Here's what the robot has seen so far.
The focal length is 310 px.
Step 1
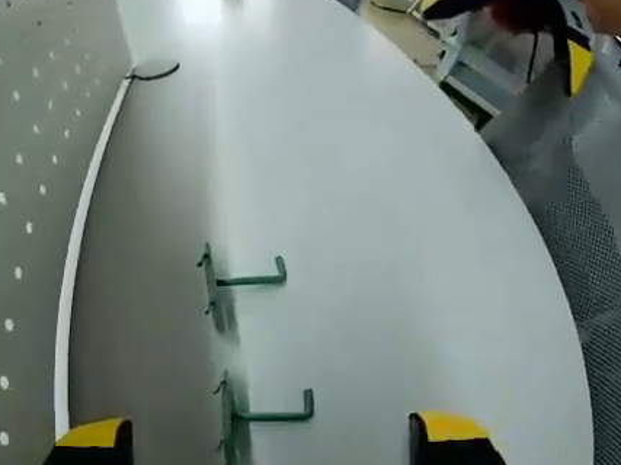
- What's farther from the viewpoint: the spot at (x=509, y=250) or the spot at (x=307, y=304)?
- The spot at (x=509, y=250), I'd say.
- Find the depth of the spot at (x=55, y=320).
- That's 118 millimetres.
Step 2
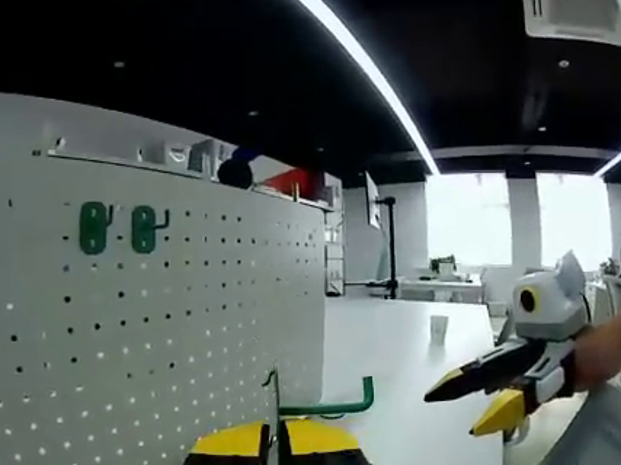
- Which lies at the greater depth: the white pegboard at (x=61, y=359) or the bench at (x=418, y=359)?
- The bench sits farther back.
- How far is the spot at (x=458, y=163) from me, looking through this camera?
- I'd say 5049 millimetres.
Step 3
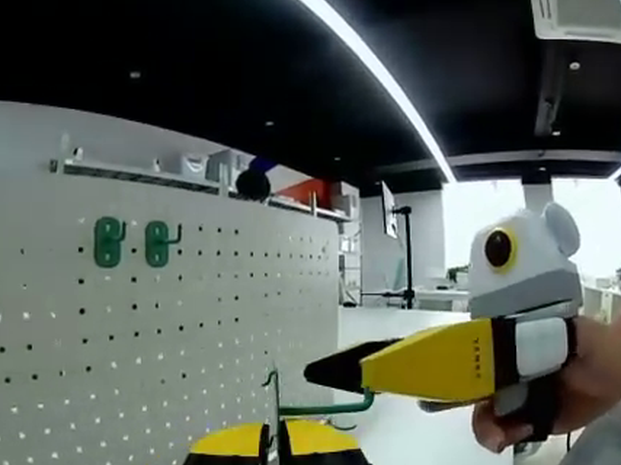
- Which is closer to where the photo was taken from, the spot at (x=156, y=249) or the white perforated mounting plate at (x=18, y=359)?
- The white perforated mounting plate at (x=18, y=359) is nearer the lens.
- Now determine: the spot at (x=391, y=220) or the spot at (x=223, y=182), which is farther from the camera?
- The spot at (x=223, y=182) is more distant.
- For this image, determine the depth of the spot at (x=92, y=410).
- About 184 millimetres.
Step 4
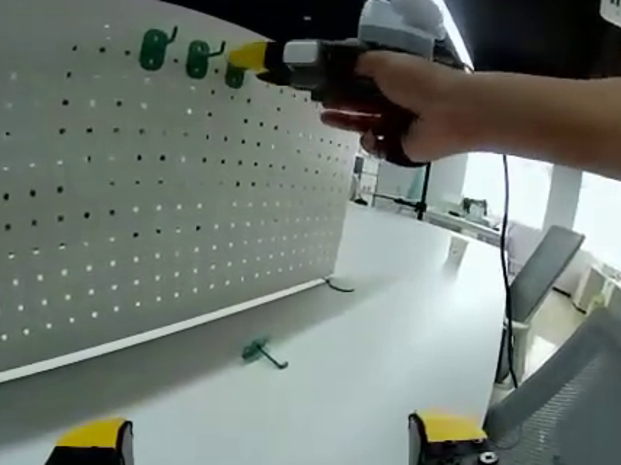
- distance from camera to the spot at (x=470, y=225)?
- 3293 millimetres, roughly.
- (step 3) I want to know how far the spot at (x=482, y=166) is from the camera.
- Approximately 4799 millimetres.
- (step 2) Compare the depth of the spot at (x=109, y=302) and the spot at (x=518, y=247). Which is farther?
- The farther one is the spot at (x=518, y=247).
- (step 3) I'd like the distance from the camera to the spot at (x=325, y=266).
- Approximately 514 millimetres.
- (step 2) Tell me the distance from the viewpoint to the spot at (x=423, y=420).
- That's 453 millimetres.
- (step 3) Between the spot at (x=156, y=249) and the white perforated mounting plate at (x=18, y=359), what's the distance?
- Around 166 millimetres, point to point.
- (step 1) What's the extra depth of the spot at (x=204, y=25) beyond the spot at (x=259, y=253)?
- About 214 millimetres further away.
